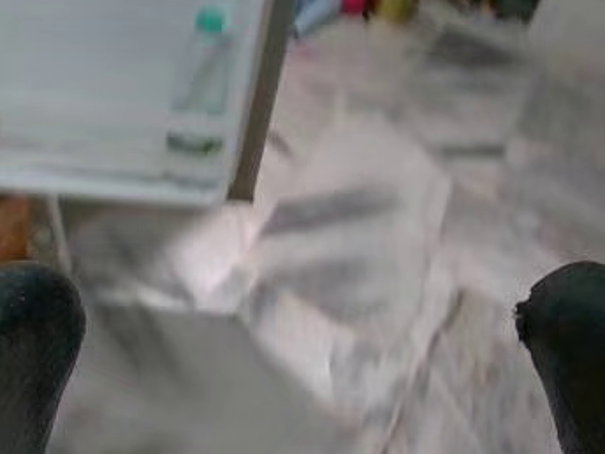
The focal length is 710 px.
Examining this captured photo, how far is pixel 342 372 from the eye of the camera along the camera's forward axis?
3.711ft

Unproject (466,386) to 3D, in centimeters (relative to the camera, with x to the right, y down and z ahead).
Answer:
(26.9, 26.4, 118.1)

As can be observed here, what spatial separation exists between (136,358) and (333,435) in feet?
1.03

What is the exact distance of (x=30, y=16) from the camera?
0.76 metres

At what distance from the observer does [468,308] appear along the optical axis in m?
1.32

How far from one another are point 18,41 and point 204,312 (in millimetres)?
529

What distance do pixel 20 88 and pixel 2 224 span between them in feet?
0.75

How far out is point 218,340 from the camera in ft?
3.65

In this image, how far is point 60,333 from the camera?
0.09 meters

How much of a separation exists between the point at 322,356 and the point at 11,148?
579mm

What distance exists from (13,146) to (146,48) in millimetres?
208

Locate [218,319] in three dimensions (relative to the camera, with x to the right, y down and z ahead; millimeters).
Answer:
(-138, 151, 1145)

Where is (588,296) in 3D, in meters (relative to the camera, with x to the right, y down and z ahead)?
(0.036, 0.009, 0.093)

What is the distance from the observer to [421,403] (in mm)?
1126

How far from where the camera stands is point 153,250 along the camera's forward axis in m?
1.23

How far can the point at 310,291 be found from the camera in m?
1.25

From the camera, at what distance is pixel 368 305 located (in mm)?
1263
